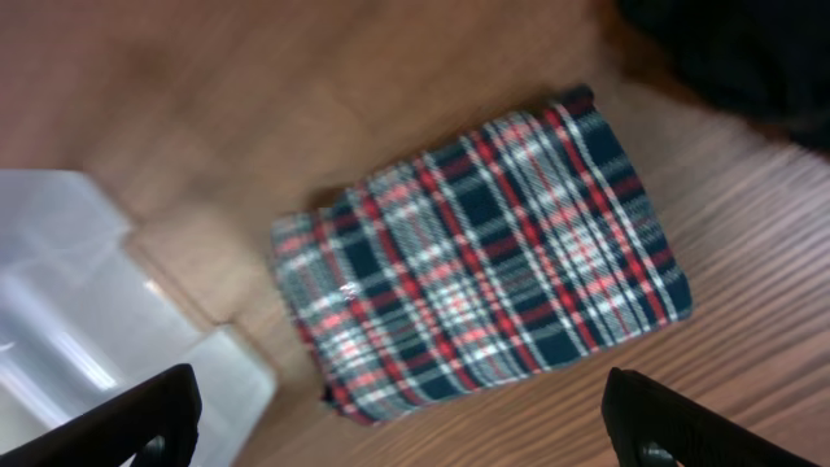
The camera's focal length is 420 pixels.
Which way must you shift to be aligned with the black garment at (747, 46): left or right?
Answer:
right
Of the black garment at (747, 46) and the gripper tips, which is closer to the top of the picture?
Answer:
the black garment at (747, 46)
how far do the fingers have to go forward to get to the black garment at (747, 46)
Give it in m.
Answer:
approx. 0.157 metres
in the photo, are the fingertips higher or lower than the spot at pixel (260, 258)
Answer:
lower
